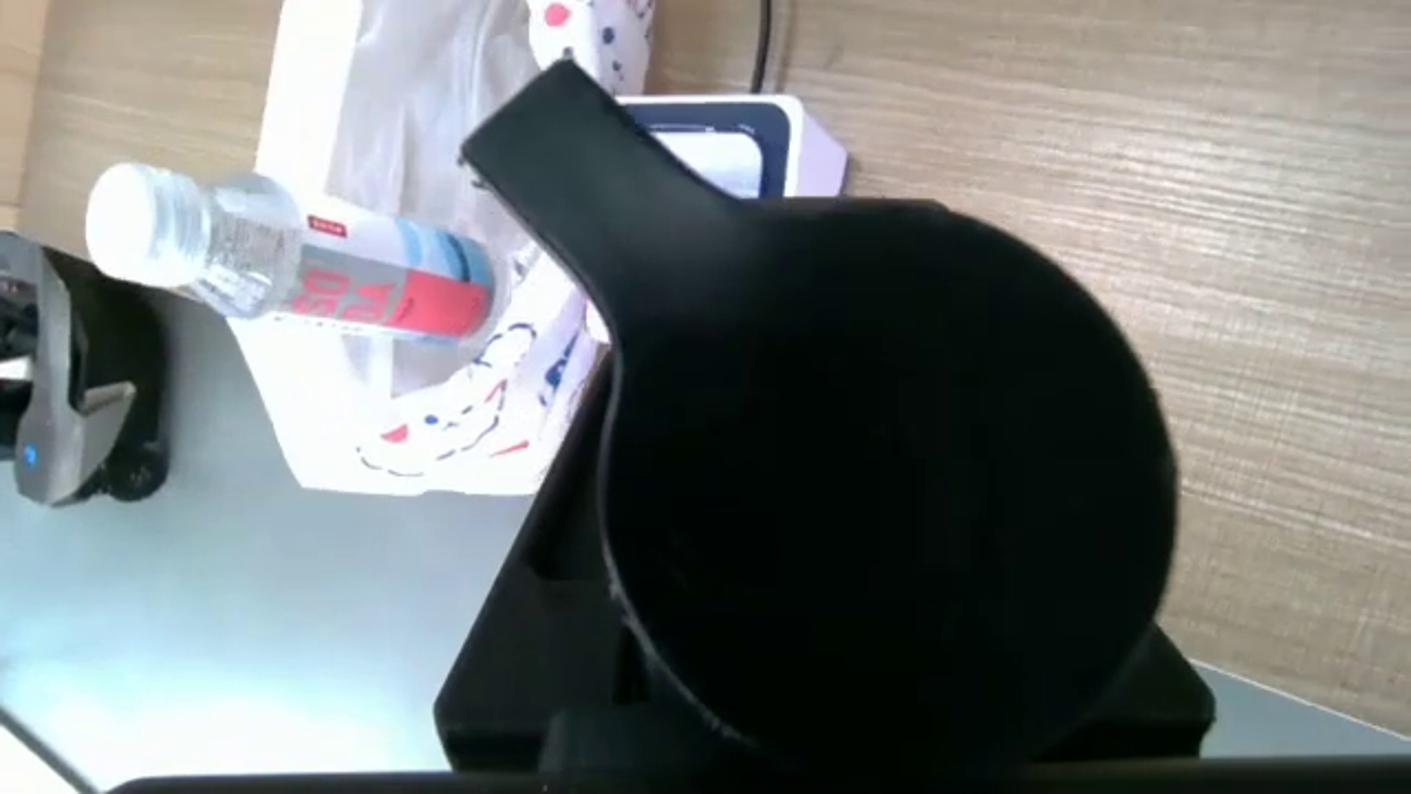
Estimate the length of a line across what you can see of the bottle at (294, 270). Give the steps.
Real size ~ 4.7 cm
Opposite edges: (288, 320), (305, 200)
Apparent size = sqrt((305 - 288)**2 + (320 - 200)**2) = 121 px
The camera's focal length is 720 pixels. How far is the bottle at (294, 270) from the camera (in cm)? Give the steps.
Depth = focal length * real size / apparent size = 720 * 4.7 / 121 = 28.0 cm
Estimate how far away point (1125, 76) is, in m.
0.290
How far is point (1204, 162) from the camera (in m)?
0.276
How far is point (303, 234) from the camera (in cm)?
27.1
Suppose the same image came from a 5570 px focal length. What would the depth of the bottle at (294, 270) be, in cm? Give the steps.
Depth = focal length * real size / apparent size = 5570 * 4.7 / 121 = 216.4 cm
